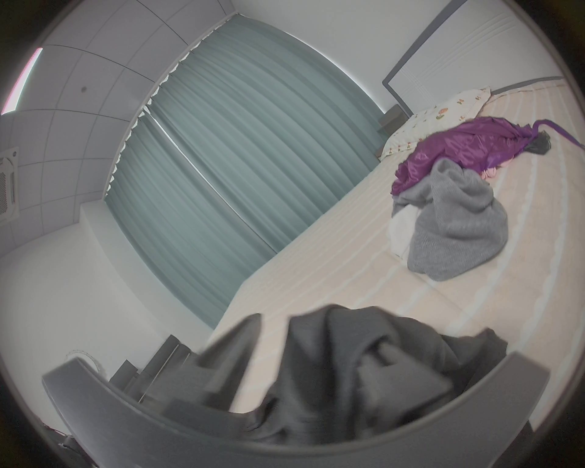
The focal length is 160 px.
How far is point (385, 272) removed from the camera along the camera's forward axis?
27.7 centimetres

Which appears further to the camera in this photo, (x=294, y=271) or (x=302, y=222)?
(x=302, y=222)

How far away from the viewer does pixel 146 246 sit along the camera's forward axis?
1694 mm

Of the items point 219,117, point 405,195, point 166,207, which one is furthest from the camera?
point 166,207

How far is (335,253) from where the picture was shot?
1.674 feet

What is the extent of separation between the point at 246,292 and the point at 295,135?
1.329 metres

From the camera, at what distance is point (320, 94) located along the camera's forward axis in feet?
3.727

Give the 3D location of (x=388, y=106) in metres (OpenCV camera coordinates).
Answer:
(0.837, -1.107, 0.999)

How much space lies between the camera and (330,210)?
106.3 cm

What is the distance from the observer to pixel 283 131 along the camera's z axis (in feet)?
4.099

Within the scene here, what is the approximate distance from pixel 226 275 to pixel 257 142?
1.433 metres

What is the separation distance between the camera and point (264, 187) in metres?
1.403

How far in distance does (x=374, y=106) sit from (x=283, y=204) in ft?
4.248

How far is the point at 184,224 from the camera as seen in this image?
1.561m

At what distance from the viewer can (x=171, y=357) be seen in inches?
51.78

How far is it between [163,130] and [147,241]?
4.674 ft

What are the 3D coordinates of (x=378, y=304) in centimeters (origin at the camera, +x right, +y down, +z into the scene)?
(14.6, 11.8, 23.3)

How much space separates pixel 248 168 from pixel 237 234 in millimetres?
653

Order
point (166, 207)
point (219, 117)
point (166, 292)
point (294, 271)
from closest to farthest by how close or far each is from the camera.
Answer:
point (294, 271)
point (219, 117)
point (166, 207)
point (166, 292)

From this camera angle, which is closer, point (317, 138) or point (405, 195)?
point (405, 195)

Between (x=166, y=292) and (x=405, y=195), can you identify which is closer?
(x=405, y=195)

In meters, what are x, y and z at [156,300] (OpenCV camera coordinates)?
(-1.820, 0.886, 1.621)

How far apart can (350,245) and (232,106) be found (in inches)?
63.95
